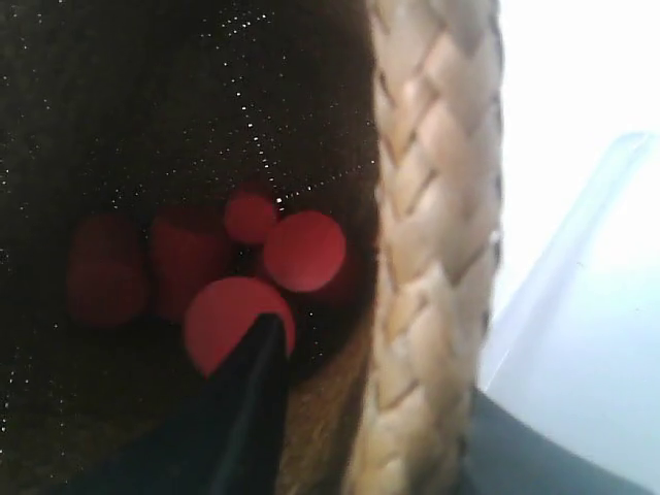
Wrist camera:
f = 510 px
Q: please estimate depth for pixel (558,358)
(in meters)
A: roughly 0.316 meters
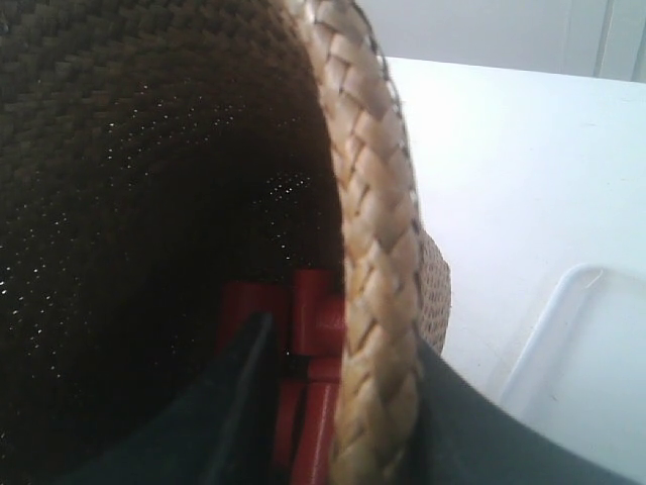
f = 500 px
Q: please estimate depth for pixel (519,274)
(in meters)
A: roughly 0.406 meters
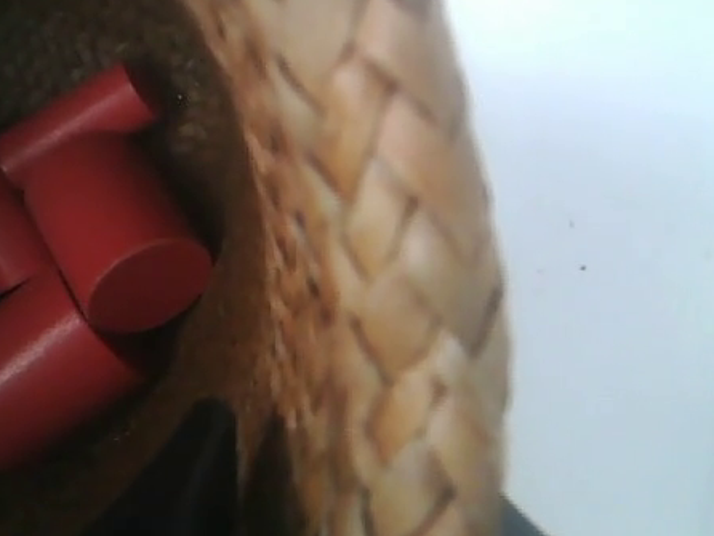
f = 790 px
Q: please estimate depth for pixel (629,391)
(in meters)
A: roughly 0.321 meters
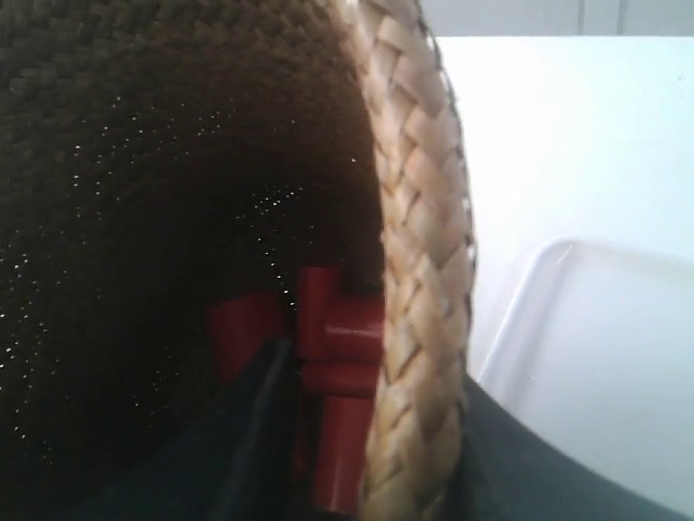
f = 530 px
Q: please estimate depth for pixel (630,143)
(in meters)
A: roughly 0.438 meters
